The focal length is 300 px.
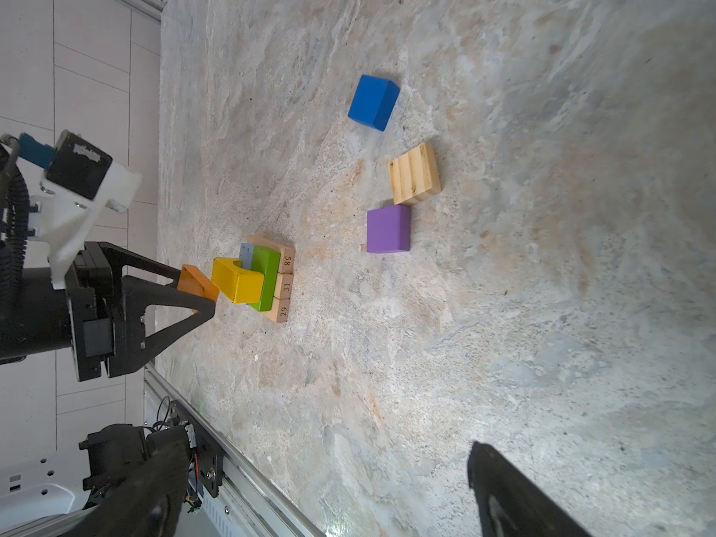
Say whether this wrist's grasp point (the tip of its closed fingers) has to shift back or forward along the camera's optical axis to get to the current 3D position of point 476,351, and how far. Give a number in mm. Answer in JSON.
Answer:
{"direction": "forward", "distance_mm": 107}

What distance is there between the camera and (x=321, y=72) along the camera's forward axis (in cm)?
30.0

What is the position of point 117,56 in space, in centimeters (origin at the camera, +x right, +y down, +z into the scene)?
(-51.5, -42.2, 61.8)

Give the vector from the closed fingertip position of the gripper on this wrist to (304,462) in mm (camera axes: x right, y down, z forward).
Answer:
(-44, 131, 204)

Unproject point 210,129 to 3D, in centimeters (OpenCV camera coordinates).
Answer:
(-23.3, -20.0, 45.9)

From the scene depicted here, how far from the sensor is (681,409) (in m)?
0.143

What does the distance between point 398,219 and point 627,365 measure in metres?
0.141

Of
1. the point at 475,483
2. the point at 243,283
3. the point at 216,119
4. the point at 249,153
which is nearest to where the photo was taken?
the point at 475,483

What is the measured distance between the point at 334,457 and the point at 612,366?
220mm

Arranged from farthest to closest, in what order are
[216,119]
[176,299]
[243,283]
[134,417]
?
[134,417] > [216,119] > [243,283] > [176,299]

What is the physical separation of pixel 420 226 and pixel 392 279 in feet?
0.141

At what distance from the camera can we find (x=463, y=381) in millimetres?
200

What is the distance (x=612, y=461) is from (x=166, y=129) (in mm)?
773

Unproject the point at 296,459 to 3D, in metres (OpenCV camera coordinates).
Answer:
(-0.066, 0.192, 0.303)

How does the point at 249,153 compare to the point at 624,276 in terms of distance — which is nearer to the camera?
the point at 624,276

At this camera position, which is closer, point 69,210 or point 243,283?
point 69,210

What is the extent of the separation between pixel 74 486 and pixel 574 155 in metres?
0.546

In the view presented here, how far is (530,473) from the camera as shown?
0.572 feet

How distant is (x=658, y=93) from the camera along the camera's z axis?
0.156 m

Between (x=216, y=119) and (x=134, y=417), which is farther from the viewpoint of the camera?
(x=134, y=417)

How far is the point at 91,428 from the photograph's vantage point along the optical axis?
58.9 cm

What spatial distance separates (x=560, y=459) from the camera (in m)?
0.167

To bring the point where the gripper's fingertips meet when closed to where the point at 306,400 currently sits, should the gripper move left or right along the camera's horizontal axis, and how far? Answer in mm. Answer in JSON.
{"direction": "left", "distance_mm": 42}

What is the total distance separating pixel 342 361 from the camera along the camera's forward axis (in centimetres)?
26.7

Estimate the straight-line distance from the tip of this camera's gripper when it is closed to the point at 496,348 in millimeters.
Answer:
138

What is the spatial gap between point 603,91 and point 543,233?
0.066 metres

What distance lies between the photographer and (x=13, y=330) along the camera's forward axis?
162 millimetres
